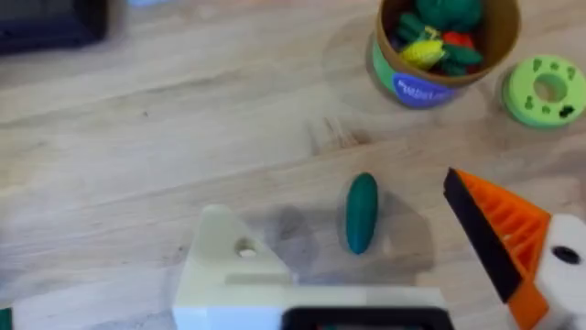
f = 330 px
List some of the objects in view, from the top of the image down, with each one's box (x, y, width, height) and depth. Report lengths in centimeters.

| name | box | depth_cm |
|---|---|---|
| black plastic object | [0, 0, 108, 54] | 41.1 |
| brown cardboard cup | [376, 0, 144, 88] | 35.2 |
| red toy vegetable | [442, 31, 32, 18] | 35.3 |
| yellow toy corn | [400, 40, 45, 31] | 32.4 |
| green toy cucumber | [443, 43, 40, 23] | 32.2 |
| light green plastic ring | [503, 55, 83, 73] | 40.5 |
| green toy cucumber | [440, 60, 27, 17] | 33.7 |
| dark green toy vegetable | [346, 173, 32, 81] | 36.4 |

